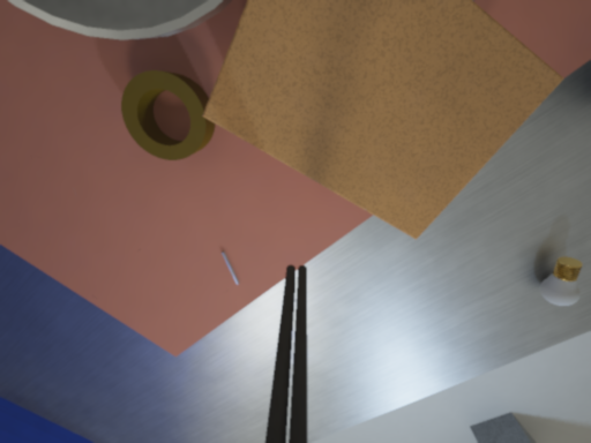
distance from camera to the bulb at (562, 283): 20 cm.
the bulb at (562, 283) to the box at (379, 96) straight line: 23 cm.
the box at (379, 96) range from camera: 10 cm.
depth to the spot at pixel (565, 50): 15 cm.
